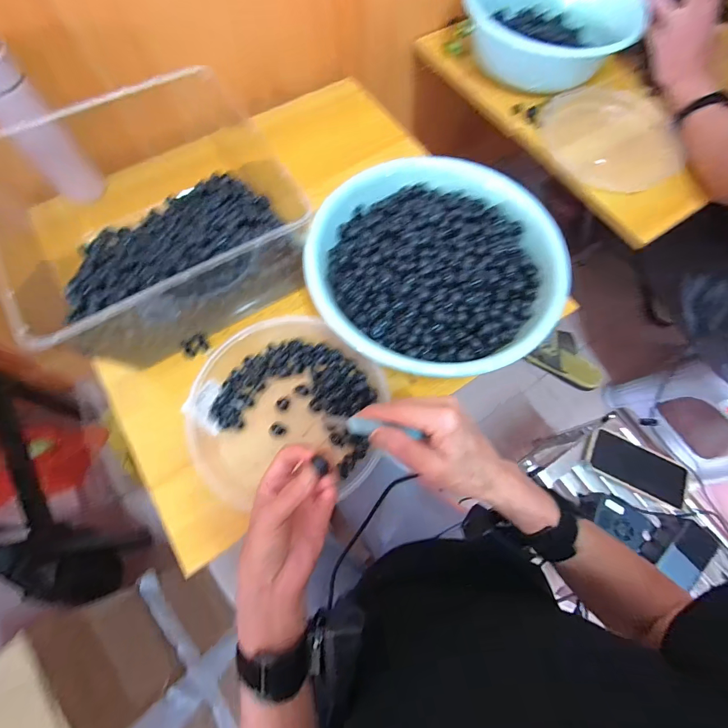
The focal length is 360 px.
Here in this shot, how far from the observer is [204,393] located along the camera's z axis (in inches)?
17.56

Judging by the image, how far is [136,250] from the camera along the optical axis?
1.632ft

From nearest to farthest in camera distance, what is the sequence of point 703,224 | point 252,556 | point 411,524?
1. point 252,556
2. point 411,524
3. point 703,224

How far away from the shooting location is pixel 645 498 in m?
0.613

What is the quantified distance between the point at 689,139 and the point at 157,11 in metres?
0.870

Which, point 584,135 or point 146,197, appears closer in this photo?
point 146,197

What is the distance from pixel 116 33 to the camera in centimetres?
49.0

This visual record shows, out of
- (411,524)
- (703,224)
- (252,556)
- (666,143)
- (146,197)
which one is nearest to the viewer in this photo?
(252,556)

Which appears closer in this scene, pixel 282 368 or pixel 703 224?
pixel 282 368

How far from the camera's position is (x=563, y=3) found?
680mm

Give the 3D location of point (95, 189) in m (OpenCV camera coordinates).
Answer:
(-0.415, -0.269, 0.552)

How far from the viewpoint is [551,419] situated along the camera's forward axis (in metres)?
1.030

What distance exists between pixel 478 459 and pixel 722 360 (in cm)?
74.6

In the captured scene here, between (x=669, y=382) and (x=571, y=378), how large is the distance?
0.220m

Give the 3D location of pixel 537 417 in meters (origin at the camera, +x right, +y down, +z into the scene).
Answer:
(0.471, 0.144, 0.970)

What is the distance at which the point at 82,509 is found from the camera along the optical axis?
2.797ft

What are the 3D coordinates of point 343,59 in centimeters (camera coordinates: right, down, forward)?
(-3.9, -58.3, 68.5)

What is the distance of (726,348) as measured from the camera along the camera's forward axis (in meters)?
0.676

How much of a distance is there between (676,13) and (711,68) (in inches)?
9.67

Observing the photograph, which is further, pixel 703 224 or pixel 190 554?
pixel 703 224

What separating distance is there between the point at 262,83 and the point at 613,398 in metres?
1.115

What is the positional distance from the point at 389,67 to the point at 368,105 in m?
0.170

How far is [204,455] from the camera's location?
0.407 m
